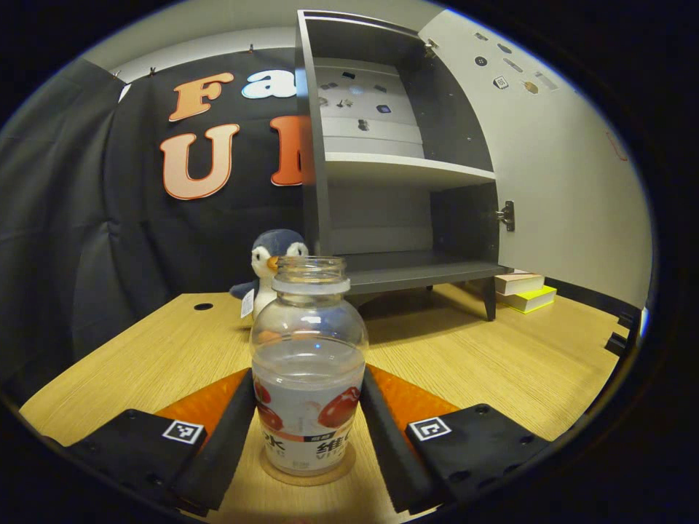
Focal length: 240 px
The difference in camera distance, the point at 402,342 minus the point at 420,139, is -223 mm.
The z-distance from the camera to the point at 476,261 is 449 mm.
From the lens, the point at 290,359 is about 96 mm away.
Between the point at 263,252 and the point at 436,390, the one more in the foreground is the point at 436,390.
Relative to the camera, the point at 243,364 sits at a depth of 308 mm.
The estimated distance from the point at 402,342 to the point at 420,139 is 644 mm.
